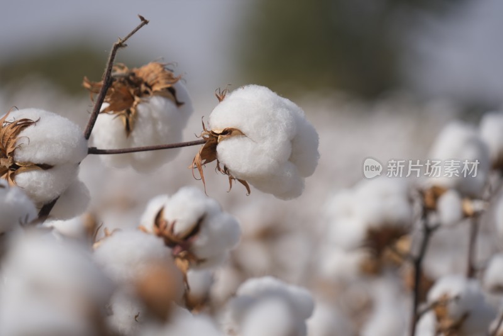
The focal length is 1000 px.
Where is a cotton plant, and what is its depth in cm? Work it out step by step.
Position in the image: (261, 141)
Edges: (209, 115), (314, 172)
Span in the image = √((314 - 209)² + (172 - 115)²) = 119 px
True span ≈ 6.8 cm
Depth = focal length · true span / span in the image = 1000 · 6.8 / 119 = 57.1 cm
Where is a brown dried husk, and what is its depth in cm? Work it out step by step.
Position in the image: (135, 89)
Edges: (91, 98), (180, 77)
Span in the image = √((180 - 91)² + (98 - 77)²) = 91 px
True span ≈ 5.9 cm
Depth = focal length · true span / span in the image = 1000 · 5.9 / 91 = 64.8 cm
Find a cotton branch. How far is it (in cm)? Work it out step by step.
Position in the image: (109, 78)
Edges: (83, 136), (139, 15)
Span in the image = √((139 - 83)² + (136 - 15)²) = 133 px
True span ≈ 7.8 cm
Depth = focal length · true span / span in the image = 1000 · 7.8 / 133 = 58.6 cm
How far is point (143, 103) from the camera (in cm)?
63.9
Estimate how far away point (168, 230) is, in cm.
63.3
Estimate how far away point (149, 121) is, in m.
0.637
